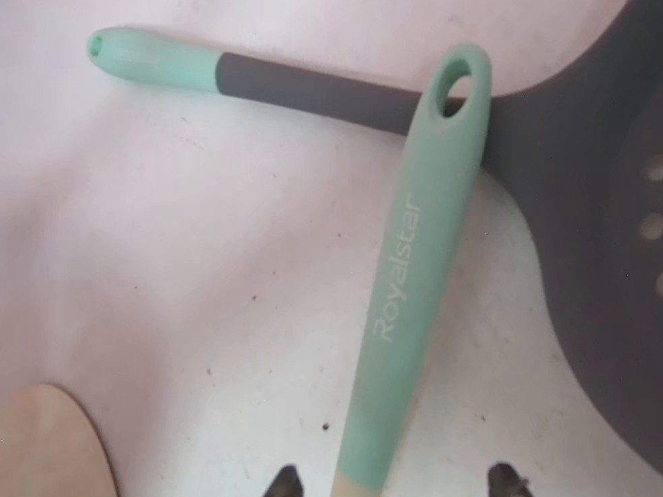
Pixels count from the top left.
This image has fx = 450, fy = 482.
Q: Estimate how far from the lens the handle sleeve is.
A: About 0.117m.
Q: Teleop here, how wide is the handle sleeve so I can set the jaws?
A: About 0.018m.
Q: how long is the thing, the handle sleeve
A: About 0.115m.
